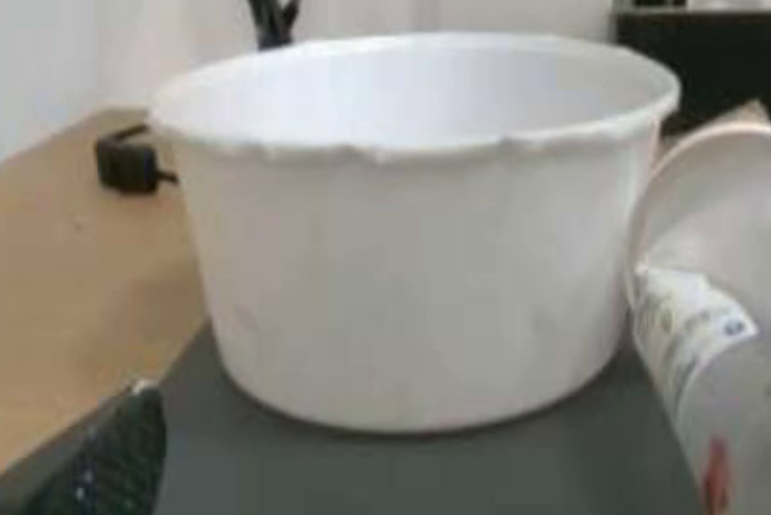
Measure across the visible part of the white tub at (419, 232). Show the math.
Physical size ≈ 16.4 cm
Opposite edges: (196, 247), (626, 219)
Size in the image = √((626 - 196)² + (247 - 219)²) = 431 px
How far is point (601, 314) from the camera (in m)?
0.366
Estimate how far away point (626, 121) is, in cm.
33.6
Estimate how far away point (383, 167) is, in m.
0.308
